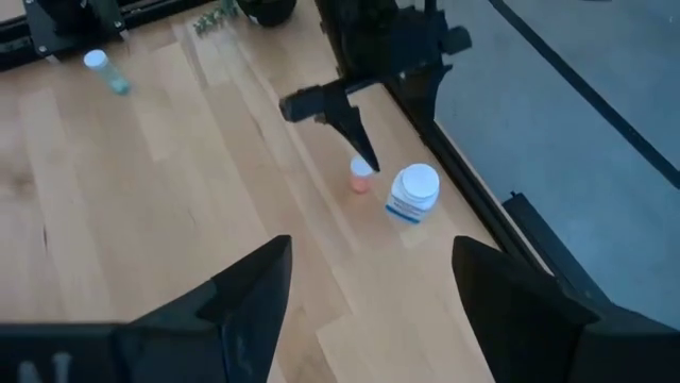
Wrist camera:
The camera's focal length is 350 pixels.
camera range to the broad white cap seen at column 419, row 176:
36.2 cm
the broad white cap seen at column 419, row 176 offset left or right:
Right: 7.4 cm
